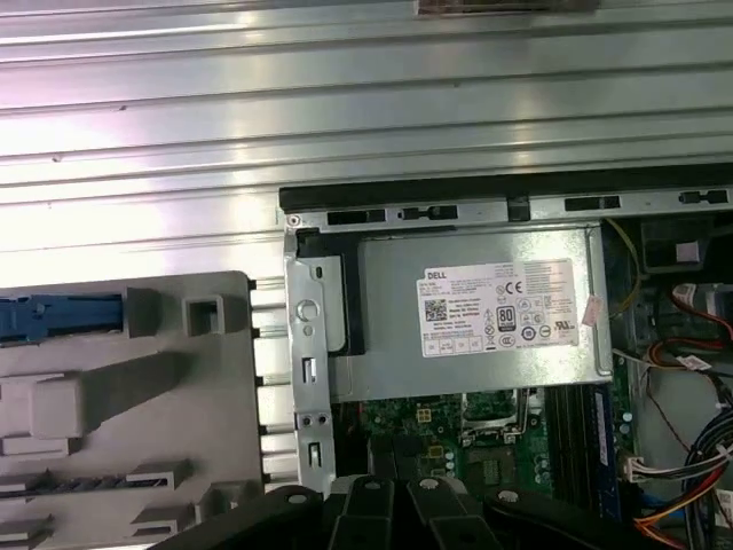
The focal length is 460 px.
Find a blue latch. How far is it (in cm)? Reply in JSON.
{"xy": [37, 317], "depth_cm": 23.9}
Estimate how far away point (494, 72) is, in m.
0.385
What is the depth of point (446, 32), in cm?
38.5
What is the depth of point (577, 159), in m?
0.385
